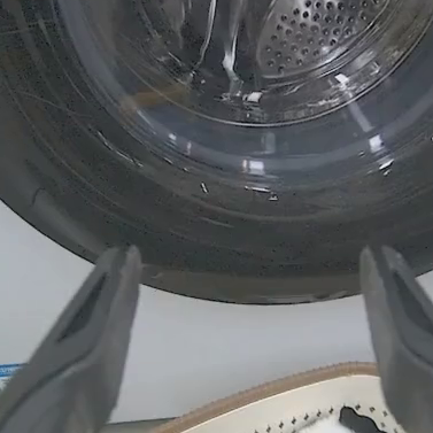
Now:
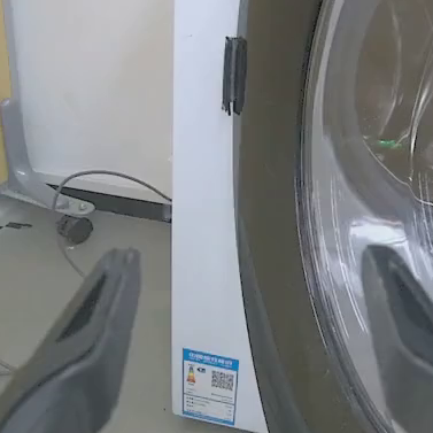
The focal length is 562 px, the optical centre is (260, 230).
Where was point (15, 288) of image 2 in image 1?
out of view
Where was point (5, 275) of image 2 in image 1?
out of view
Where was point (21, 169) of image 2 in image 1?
out of view
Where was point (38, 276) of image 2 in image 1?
out of view
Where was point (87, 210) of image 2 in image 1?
out of view
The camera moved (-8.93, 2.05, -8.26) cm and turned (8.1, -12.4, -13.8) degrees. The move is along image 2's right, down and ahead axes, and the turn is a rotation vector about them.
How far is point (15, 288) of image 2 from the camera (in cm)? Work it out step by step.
Match in image 1: out of view, so can't triangulate
Depth ≈ 98.8 cm
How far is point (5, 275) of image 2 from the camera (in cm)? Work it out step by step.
Match in image 1: out of view, so can't triangulate
Depth ≈ 102.5 cm
